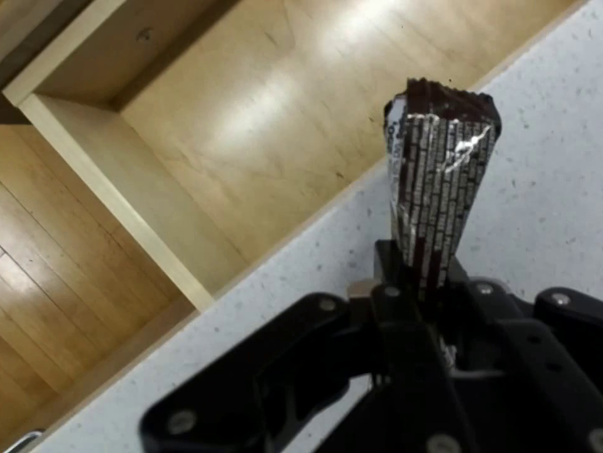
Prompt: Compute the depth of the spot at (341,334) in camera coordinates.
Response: 11.8 cm

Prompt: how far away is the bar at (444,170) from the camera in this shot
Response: 12.5 cm

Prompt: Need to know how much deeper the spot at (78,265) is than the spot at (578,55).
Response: 97.6 cm

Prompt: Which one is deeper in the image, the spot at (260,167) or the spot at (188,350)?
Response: the spot at (260,167)

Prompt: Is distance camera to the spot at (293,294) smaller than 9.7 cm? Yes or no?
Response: no

